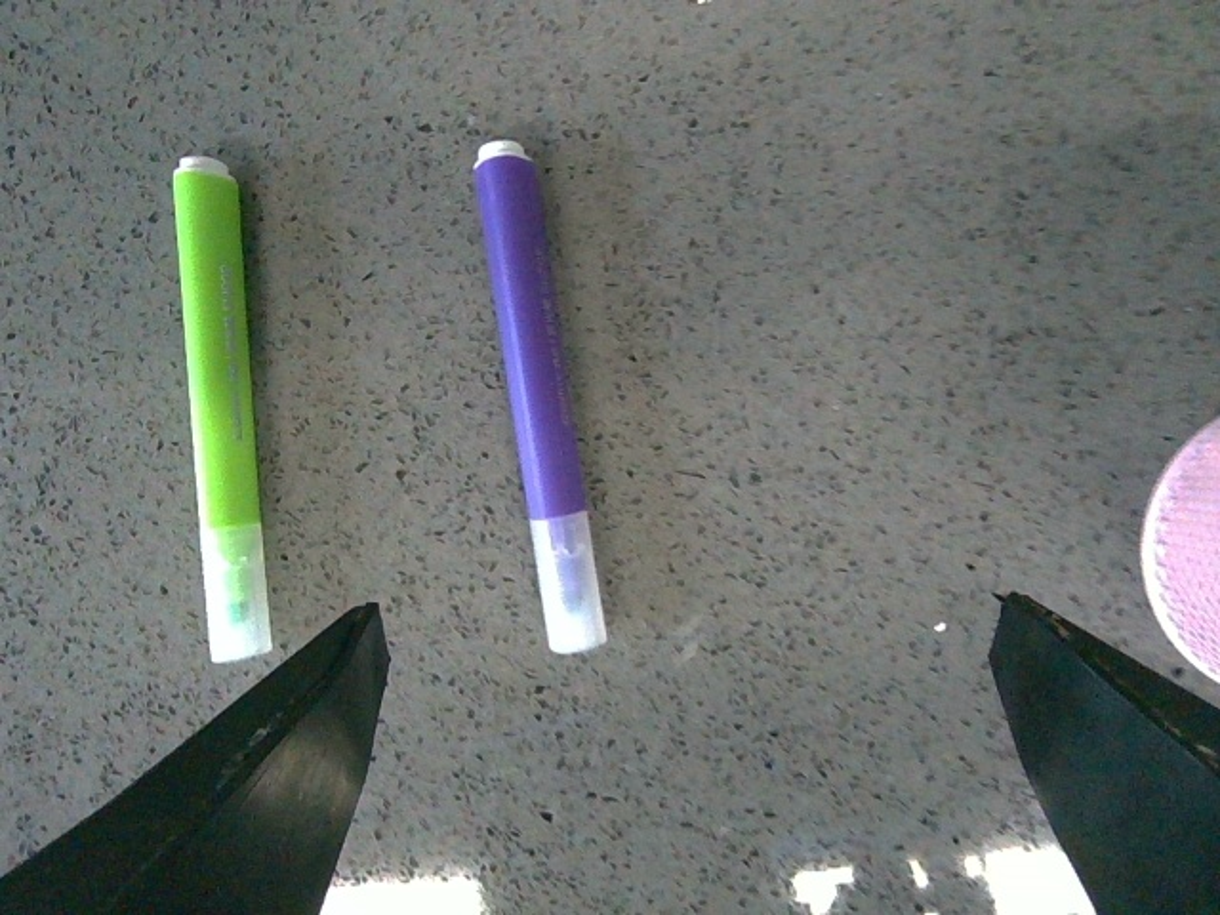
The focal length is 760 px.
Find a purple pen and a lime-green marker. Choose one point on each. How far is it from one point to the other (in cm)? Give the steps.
Purple pen: pixel (506, 176), depth ≈ 19.6 cm
Lime-green marker: pixel (204, 189), depth ≈ 19.8 cm
Difference across the image ≈ 7.9 cm
Depth difference = 19.8 - 19.6 = 0.2 cm
Straight-line distance = √(difference across the image² + depth difference²) = √(7.9² + 0.2²) = 7.9 cm
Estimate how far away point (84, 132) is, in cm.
21.4
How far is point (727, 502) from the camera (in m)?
0.203
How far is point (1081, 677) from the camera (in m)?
0.083
